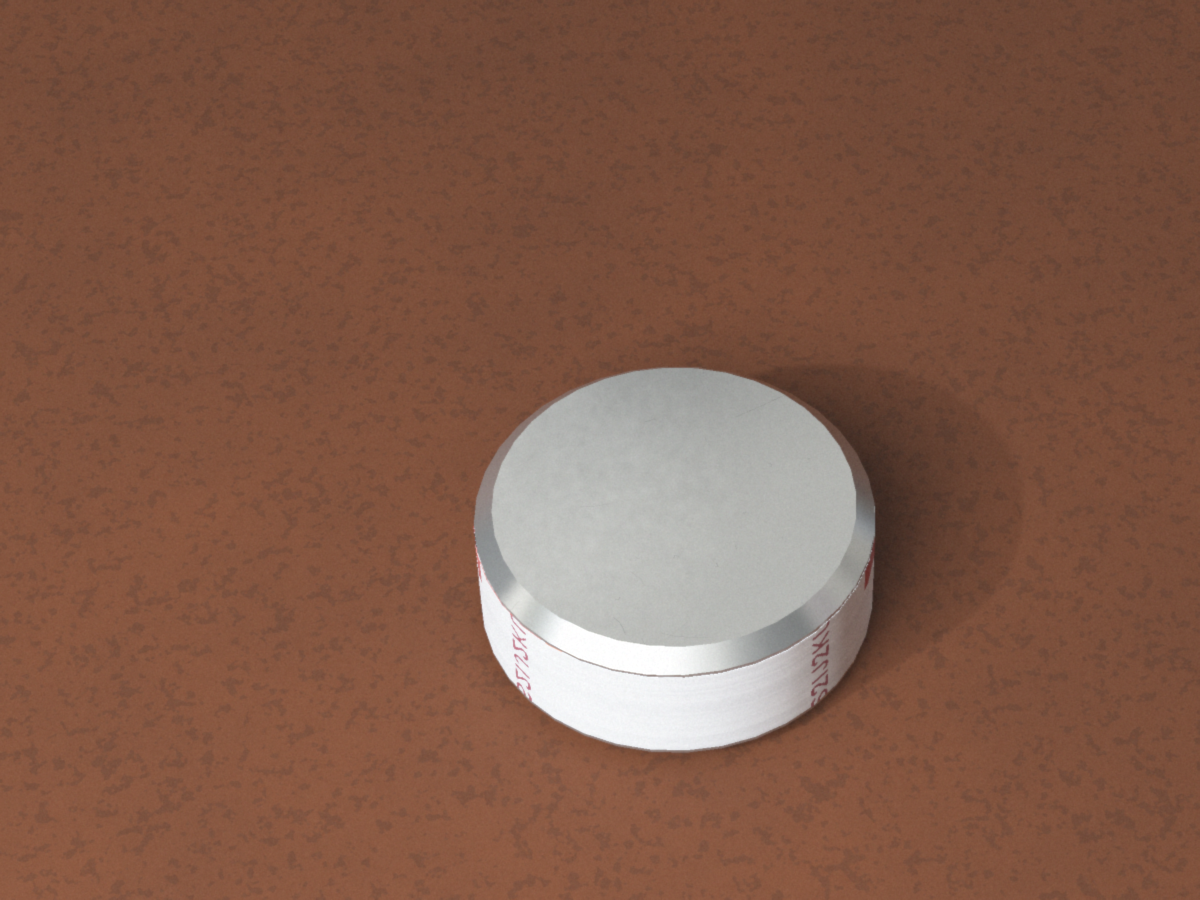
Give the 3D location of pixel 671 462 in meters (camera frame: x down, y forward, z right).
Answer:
(0.003, 0.681, 0.015)

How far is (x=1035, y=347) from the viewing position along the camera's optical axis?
74.6 centimetres

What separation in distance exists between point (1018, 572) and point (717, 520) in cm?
7.6

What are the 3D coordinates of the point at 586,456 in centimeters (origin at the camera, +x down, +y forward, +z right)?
(0.1, 68.3, -0.3)

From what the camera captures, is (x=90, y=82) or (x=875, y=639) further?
(x=90, y=82)

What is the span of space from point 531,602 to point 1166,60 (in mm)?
254

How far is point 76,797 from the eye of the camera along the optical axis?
672 millimetres

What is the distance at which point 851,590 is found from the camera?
2.169 feet

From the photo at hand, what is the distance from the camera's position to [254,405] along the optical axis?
74.3cm

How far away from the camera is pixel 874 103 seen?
2.633ft

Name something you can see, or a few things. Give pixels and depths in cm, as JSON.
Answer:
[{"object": "can", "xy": [675, 558], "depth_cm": 66.3}]

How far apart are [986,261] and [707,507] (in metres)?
0.13

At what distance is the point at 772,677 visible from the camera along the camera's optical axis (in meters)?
0.66

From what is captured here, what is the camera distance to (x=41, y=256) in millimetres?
778

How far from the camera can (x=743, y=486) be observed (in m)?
0.68

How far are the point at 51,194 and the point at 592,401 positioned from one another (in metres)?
0.17

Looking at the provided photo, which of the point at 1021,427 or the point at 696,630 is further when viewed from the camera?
the point at 1021,427
